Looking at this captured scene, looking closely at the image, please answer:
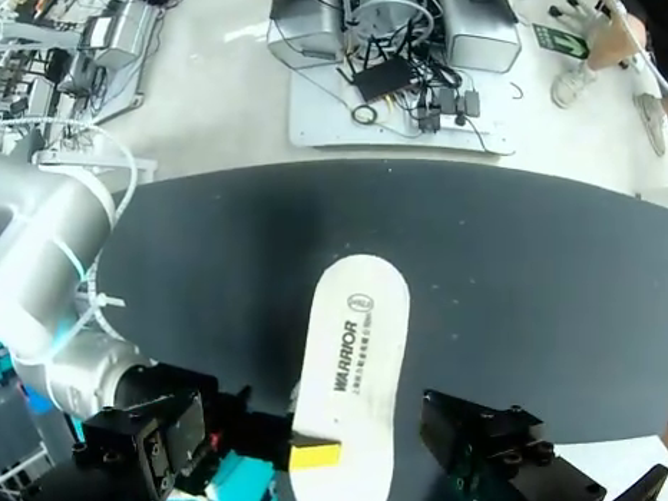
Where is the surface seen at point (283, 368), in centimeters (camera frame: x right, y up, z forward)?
(-6.9, -16.1, 38.9)

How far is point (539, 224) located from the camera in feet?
0.956

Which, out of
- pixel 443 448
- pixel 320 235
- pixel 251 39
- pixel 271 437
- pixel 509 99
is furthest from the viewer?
pixel 251 39

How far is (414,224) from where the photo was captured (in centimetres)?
33.0

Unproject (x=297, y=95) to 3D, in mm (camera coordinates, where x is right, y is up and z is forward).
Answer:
(-124, 589, 1028)

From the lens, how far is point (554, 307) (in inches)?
11.46

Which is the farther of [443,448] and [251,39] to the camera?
[251,39]

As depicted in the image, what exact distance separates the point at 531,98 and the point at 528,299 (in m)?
1.026

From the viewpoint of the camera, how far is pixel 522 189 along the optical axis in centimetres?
29.4

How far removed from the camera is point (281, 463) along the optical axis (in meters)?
0.176

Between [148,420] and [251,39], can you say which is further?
[251,39]

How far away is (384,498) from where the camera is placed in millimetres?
186

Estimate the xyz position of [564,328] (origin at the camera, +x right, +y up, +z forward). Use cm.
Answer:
(28.9, -8.3, 28.7)

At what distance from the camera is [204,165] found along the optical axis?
4.067 ft

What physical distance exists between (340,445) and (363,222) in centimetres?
23.5

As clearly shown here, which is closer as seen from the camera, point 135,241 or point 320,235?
point 320,235

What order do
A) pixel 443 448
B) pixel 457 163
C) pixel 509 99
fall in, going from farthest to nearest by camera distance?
pixel 509 99 → pixel 457 163 → pixel 443 448

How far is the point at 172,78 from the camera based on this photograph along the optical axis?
126.3cm

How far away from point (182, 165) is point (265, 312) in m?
1.194

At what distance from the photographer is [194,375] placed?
224mm

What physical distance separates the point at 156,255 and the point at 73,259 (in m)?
0.255

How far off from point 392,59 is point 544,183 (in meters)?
0.829

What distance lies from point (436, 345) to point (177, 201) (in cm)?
41.4
